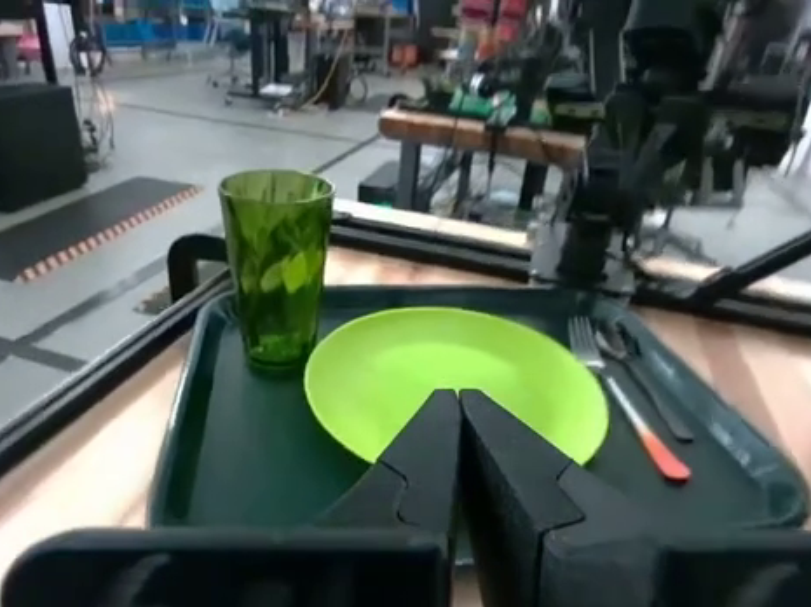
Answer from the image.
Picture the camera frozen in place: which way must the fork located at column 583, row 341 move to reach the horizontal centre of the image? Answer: Left.
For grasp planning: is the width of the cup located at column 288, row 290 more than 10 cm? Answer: Nope.
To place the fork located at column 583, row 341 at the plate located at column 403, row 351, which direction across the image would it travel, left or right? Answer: Left.
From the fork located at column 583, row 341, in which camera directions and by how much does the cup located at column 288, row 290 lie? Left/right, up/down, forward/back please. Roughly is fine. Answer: Left by 28 cm; up by 5 cm; back by 13 cm.
